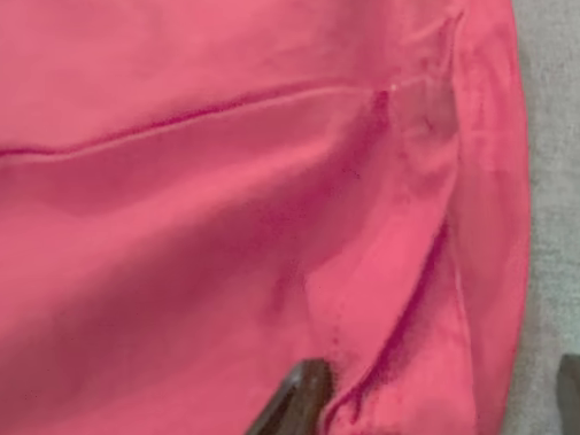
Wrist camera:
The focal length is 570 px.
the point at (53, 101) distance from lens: 16.9 cm
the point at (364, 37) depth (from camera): 15.1 cm
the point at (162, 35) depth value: 18.7 cm
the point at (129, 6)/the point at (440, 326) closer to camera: The point at (440, 326)
